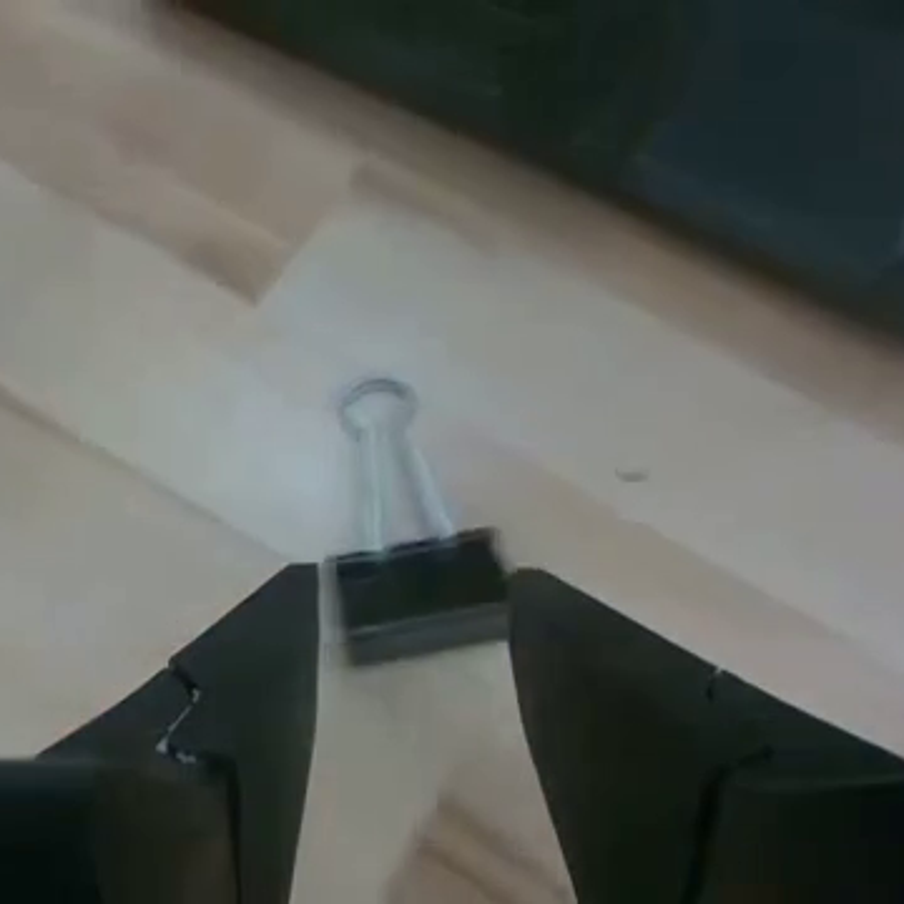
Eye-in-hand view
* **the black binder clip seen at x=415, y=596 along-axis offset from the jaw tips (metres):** 0.036
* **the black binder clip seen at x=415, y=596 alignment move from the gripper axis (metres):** right: 0.003; down: 0.021
